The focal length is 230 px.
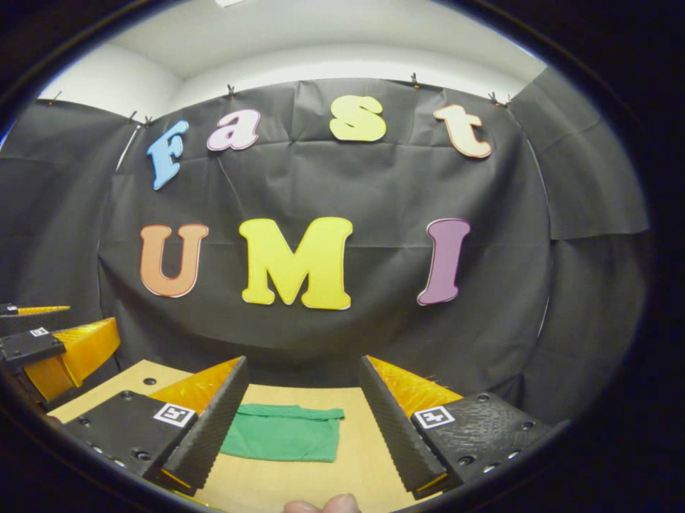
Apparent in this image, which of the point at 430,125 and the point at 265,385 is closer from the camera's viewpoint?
the point at 265,385

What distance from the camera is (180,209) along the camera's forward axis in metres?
0.68

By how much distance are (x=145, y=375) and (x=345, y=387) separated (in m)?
0.74

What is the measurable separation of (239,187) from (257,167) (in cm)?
10.4

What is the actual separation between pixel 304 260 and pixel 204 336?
1.554 feet

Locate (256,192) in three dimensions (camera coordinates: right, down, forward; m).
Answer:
(-0.278, -0.247, 0.692)

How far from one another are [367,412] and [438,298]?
0.47 m

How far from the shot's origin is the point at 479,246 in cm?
68.5

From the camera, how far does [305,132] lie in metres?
0.72

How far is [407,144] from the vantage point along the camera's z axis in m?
0.72

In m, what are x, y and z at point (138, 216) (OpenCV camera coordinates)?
(-0.828, -0.204, 0.648)

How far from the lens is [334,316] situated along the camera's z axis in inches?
26.72

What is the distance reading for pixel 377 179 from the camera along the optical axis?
709mm

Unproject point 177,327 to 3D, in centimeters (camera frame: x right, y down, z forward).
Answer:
(-59.0, 29.6, 63.2)

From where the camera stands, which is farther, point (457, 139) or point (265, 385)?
point (457, 139)

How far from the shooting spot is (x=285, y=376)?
67.7 centimetres

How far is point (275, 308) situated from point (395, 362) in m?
0.47

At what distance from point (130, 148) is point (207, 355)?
1307 millimetres

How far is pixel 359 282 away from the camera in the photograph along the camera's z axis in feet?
2.24

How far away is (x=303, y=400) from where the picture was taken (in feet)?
1.94

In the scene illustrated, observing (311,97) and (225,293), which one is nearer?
(225,293)
